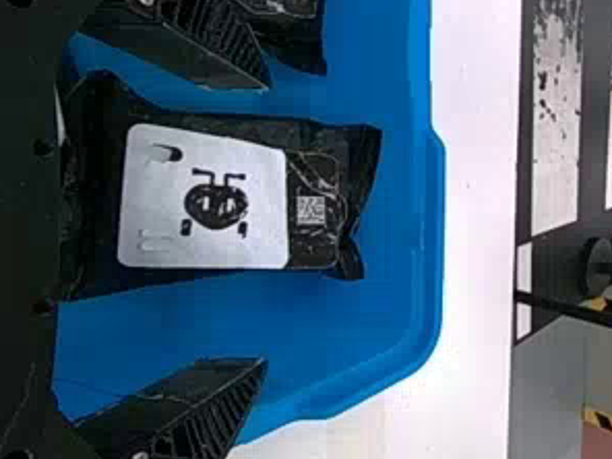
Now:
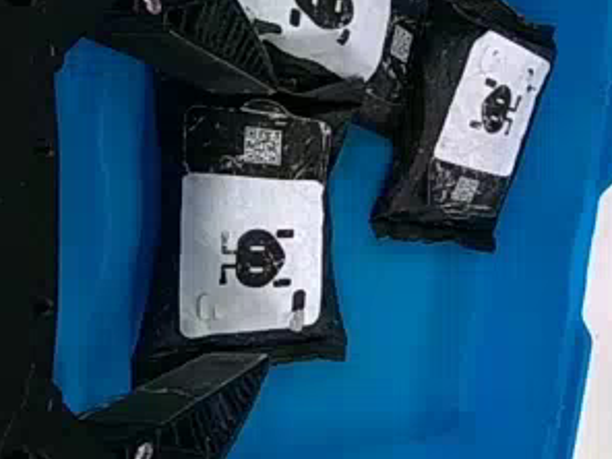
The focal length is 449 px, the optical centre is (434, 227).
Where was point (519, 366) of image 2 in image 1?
[374, 199]
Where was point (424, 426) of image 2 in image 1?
[283, 293]
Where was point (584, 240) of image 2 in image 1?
[420, 35]
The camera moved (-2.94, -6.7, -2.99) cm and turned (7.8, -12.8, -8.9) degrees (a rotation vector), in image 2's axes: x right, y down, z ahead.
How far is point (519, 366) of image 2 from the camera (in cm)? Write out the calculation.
Same point in image 1: (374, 199)
Lens distortion: small
Corrected for the turn = (374, 199) rotated by (-7.8, 12.8, 8.9) degrees = (475, 259)
Shift in y = 259 − 366 = -107 px
Pixels from centre = 259 − 227 = 32 px
Depth = (focal length × move down − pixels from centre × move ahead) ÷ shift = (449 × (-6.7) − 32 × (-2.99)) ÷ (-107) = (-3008.3 − (-95.68)) ÷ (-107) = -2912.62 ÷ (-107) = 27.2 cm
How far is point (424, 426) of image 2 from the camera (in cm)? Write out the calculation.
Same point in image 1: (283, 293)
Lens distortion: small
Corrected for the turn = (283, 293) rotated by (-7.8, 12.8, 8.9) degrees = (373, 336)
Shift in y = 336 − 426 = -90 px
Pixels from centre = 336 − 227 = 109 px
Depth = (focal length × move down − pixels from centre × move ahead) ÷ shift = (449 × (-6.7) − 109 × (-2.99)) ÷ (-90) = (-3008.3 − (-325.91)) ÷ (-90) = -2682.39 ÷ (-90) = 29.8 cm
